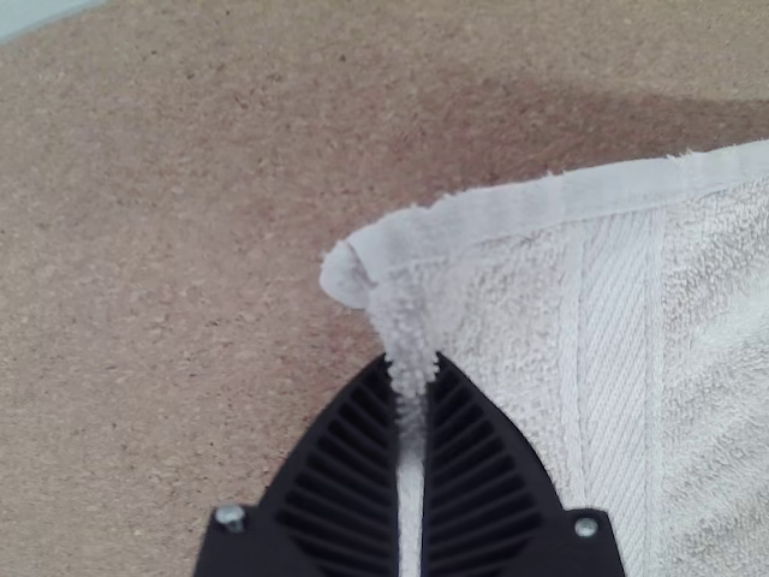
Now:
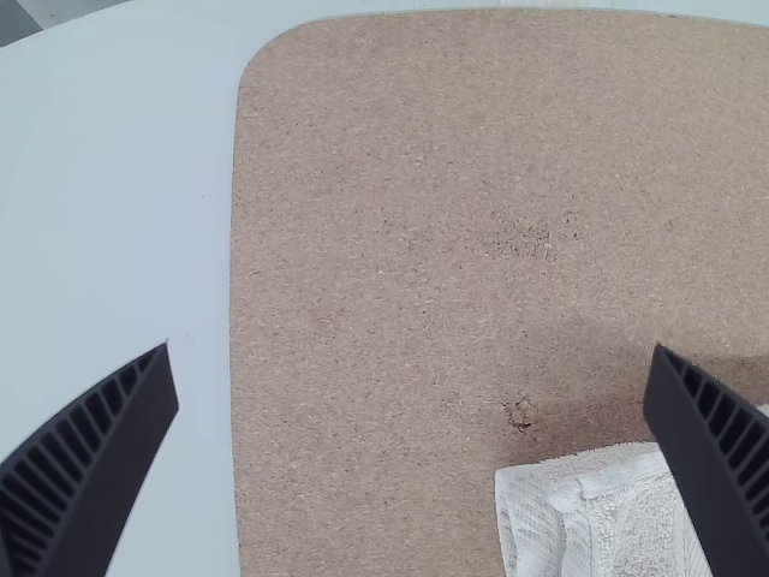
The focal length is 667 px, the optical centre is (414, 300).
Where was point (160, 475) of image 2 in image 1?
out of view
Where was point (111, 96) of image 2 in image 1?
out of view
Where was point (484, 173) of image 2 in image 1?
[281, 336]
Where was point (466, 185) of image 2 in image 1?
[249, 366]
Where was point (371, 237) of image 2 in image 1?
[107, 476]
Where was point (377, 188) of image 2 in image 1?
[96, 384]
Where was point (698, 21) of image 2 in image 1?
out of view
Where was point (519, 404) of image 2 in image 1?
out of view
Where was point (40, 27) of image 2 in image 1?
out of view
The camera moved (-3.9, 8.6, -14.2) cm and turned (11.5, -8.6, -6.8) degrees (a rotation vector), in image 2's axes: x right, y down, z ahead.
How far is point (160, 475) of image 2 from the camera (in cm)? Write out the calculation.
In image 1: out of view, so can't triangulate
Estimated depth ~ 26.6 cm
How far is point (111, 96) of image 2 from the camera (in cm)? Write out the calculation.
In image 1: out of view, so can't triangulate
Estimated depth ~ 29.9 cm
